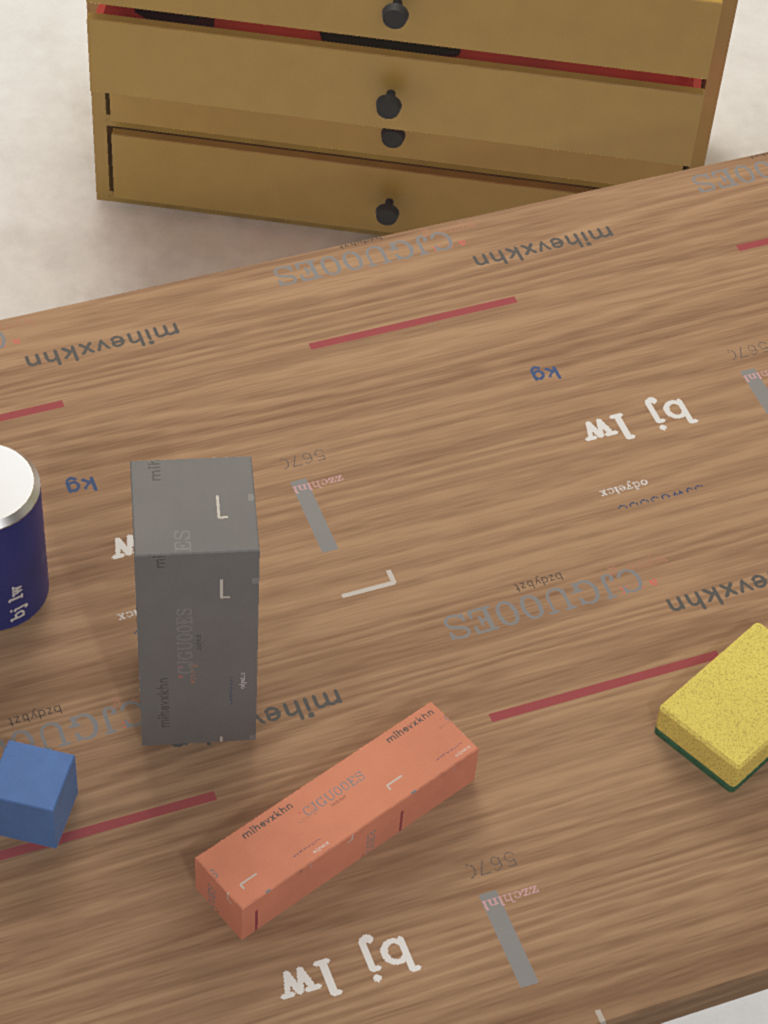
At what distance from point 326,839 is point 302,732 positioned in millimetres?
110

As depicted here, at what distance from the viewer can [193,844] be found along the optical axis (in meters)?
1.453

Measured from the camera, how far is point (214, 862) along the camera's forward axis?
1.404 meters

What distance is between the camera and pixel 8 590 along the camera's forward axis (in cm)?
151.8

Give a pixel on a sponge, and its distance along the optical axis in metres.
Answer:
[723, 713], 1.503 metres

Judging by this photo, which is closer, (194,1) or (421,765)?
(421,765)

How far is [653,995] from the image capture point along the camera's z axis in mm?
1403

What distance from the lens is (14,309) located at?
267.4 centimetres

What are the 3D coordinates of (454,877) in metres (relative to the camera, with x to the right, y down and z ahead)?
(0.043, 0.223, 1.448)

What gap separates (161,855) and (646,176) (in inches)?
55.27

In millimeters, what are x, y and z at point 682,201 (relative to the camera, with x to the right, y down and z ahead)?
(234, -243, 1858)

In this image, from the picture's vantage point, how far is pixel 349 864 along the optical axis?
1447 millimetres

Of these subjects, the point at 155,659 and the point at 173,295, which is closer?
the point at 155,659

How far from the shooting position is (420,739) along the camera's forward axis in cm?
146.9

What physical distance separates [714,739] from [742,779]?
32 millimetres

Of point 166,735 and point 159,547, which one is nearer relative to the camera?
point 159,547

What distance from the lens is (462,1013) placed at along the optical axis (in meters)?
1.389

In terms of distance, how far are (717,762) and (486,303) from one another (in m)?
0.443
